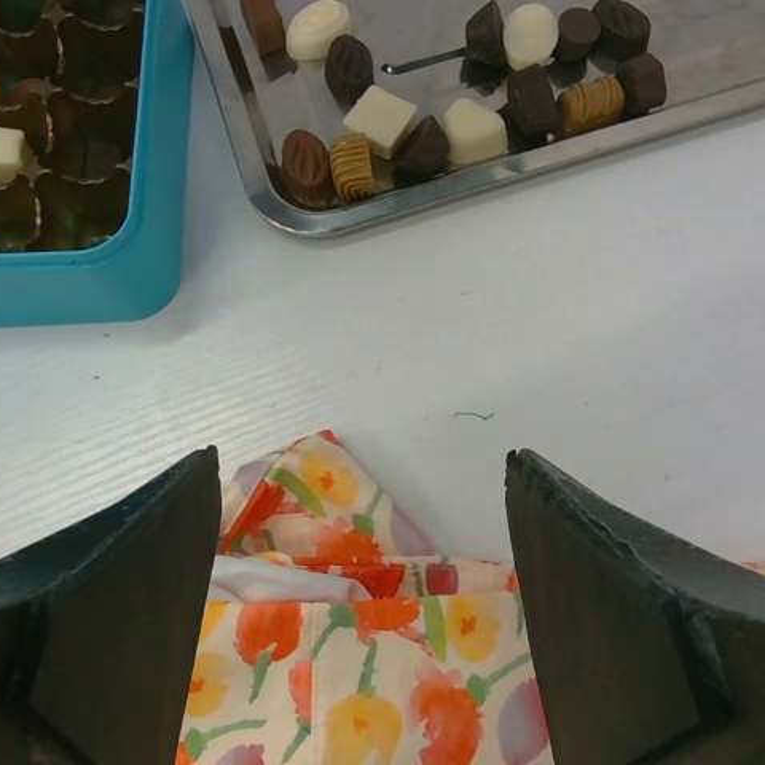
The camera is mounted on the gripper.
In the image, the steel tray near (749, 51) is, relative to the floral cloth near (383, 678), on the right.
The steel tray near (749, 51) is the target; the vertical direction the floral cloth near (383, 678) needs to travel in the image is up.
